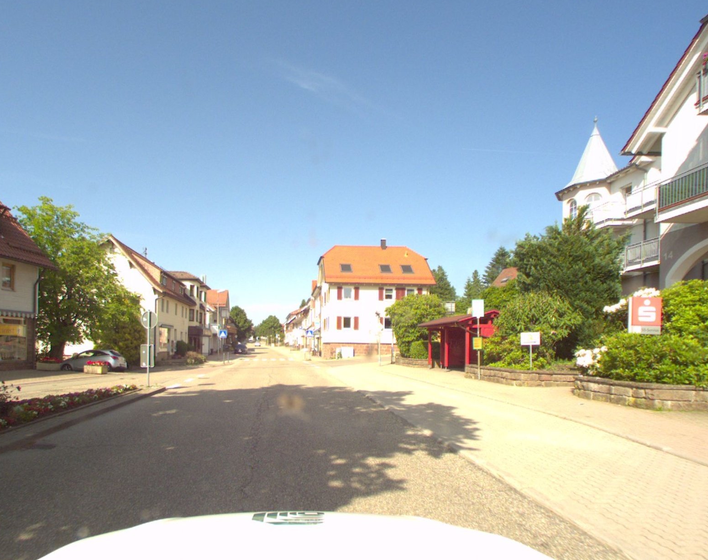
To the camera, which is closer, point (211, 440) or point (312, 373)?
point (211, 440)

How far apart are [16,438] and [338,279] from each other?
1495 inches

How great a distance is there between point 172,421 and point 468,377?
13.8 metres

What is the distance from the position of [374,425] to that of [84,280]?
25054mm

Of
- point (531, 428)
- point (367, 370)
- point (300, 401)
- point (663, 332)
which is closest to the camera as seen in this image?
point (531, 428)

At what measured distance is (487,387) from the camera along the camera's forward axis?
1550 cm

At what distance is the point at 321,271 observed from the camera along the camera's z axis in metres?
51.4

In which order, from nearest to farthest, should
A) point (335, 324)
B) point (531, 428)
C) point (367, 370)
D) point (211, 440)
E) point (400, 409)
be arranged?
point (211, 440)
point (531, 428)
point (400, 409)
point (367, 370)
point (335, 324)

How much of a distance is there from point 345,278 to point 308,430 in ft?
120

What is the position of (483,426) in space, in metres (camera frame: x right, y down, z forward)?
(2.30, 2.65, 8.25)

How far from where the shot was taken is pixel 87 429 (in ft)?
23.5

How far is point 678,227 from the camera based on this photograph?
59.2 feet

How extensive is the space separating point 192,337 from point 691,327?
46820 mm

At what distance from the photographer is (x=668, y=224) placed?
1850 centimetres

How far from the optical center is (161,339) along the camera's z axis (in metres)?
35.2

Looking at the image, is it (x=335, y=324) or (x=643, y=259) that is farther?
(x=335, y=324)

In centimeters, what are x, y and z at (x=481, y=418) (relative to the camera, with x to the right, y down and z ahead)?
(255, 281, 932)

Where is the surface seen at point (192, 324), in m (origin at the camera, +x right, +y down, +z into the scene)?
(-18.31, 4.84, 47.63)

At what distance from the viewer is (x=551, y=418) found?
31.2ft

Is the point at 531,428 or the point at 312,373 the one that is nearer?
the point at 531,428

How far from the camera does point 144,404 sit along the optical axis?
1050 cm

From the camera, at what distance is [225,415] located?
29.9ft

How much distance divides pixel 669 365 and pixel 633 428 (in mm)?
2938
